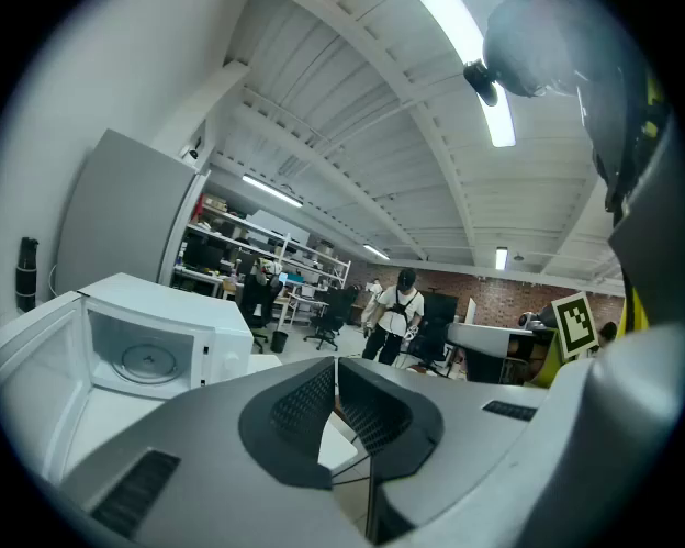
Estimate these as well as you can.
> I need the actual distance from the person seen at column 392, row 315 to pixel column 384, row 174, not the on-screen one.
1.92 meters.
> I need the actual distance from pixel column 395, row 211 to pixel column 234, row 238, not the on-screen one.
3.16 meters.
> I need the actual distance from pixel column 261, row 168 to pixel column 356, row 264, not the on-screen one.
4.02 meters.
> I need the actual distance from pixel column 300, row 334 to pixel column 419, row 160, not the on-screen one.
3.51 meters.
